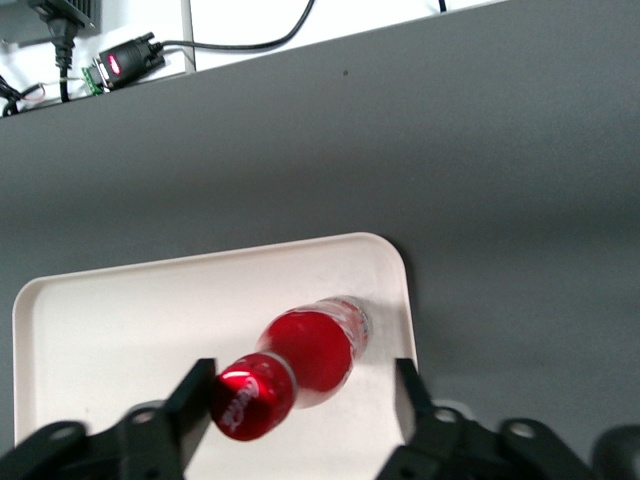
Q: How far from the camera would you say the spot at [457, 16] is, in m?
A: about 0.313 meters
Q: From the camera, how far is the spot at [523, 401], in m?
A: about 0.280 meters
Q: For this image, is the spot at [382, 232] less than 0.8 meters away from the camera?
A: yep
